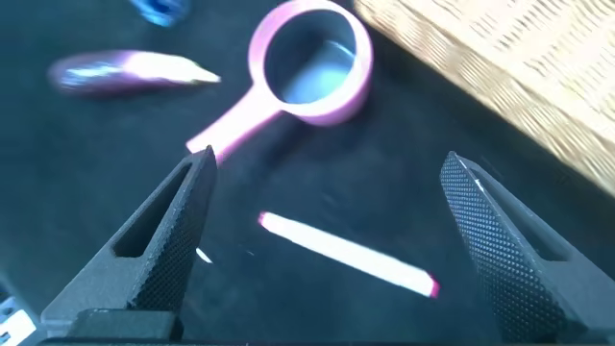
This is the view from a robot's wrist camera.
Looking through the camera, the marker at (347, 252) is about 271 mm away.
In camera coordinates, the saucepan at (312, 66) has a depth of 290 mm.
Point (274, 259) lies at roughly 286 mm from the camera.
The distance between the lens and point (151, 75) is 298 mm.
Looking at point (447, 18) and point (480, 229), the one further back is point (447, 18).
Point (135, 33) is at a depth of 343 mm.
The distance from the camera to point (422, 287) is 255 mm.
